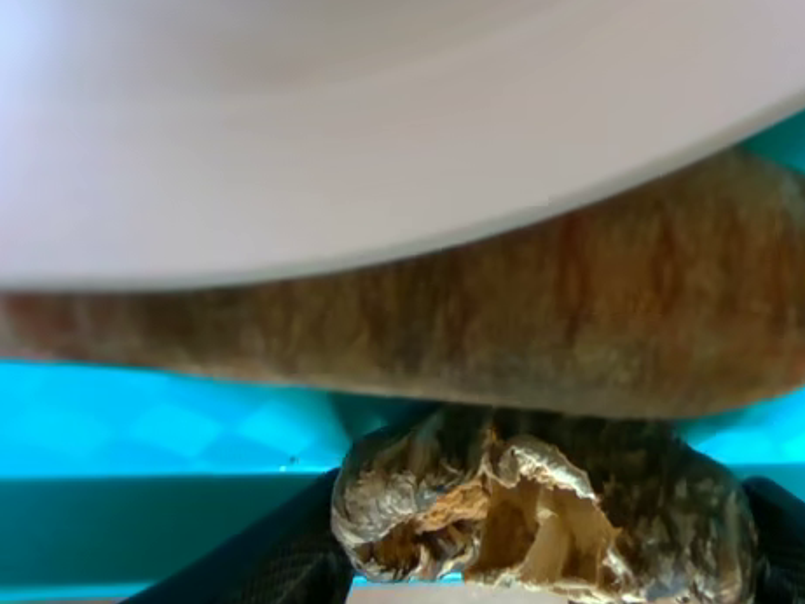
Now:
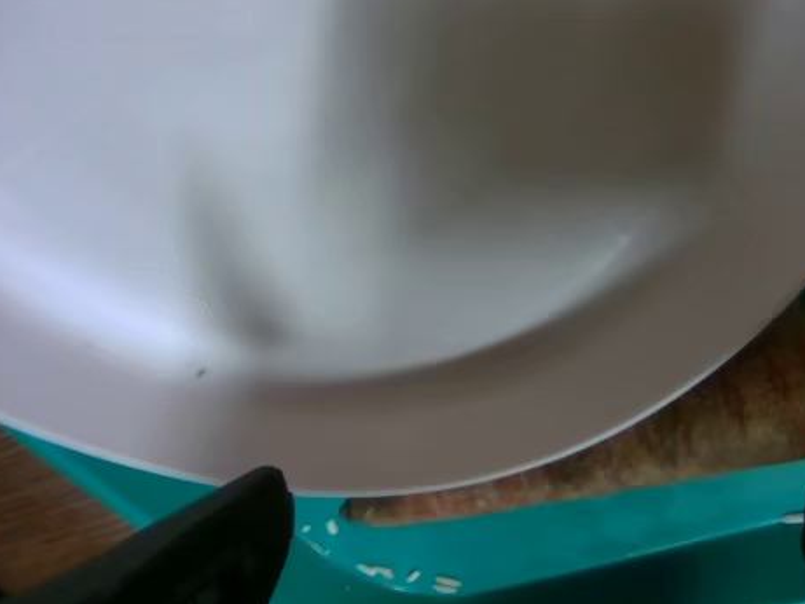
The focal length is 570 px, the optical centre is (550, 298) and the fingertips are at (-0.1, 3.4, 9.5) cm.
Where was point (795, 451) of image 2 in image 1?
[630, 401]
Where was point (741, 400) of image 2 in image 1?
[586, 291]
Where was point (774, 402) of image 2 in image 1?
[644, 309]
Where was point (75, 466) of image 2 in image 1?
out of view
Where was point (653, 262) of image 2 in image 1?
out of view
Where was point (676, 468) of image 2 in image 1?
[411, 374]
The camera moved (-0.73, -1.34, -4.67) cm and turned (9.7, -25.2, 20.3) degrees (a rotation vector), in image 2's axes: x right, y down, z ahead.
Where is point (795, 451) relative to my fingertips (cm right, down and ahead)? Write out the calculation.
Match in image 1: (630, 401)
Lens distortion: small
With the camera's turn undone = (630, 401) rotated by (-9.7, 25.2, -20.3) degrees = (992, 441)
Parallax in x = 992 - 795 = 197 px
Pixels from centre = 992 - 550 = 442 px
Depth = (focal length × move right - pixels from centre × move ahead) / parallax = (570 × (-0.73) - 442 × (-4.67)) / 197 = (-416.1 - (-2064.14)) / 197 = 1648.04 / 197 = 8.4 cm
Right of the camera = (x - centre x) × depth / focal length = (795 - 550) × 8.4 / 570 = 3.6 cm
Down from the camera = (y - centre y) × depth / focal length = (451 - 298) × 8.4 / 570 = 2.3 cm
From the fingertips = (right, down, depth) - fingertips = (3.6, 2.3, 8.4) - (-0.1, 3.4, 9.5) = (3.7, -1.1, -1.1) cm
Between the fingers? maybe
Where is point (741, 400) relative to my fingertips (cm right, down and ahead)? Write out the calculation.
Match in image 1: (586, 291)
Lens distortion: small
With the camera's turn undone = (586, 291) rotated by (-9.7, 25.2, -20.3) degrees = (873, 330)
Parallax in x = 873 - 741 = 132 px
Pixels from centre = 873 - 550 = 323 px
Depth = (focal length × move right - pixels from centre × move ahead) / parallax = (570 × (-0.73) - 323 × (-4.67)) / 132 = (-416.1 - (-1508.41)) / 132 = 1092.31 / 132 = 8.3 cm
Right of the camera = (x - centre x) × depth / focal length = (741 - 550) × 8.3 / 570 = 2.8 cm
Down from the camera = (y - centre y) × depth / focal length = (400 - 298) × 8.3 / 570 = 1.5 cm
From the fingertips = (right, down, depth) - fingertips = (2.8, 1.5, 8.3) - (-0.1, 3.4, 9.5) = (2.9, -1.9, -1.2) cm
Between the fingers? no
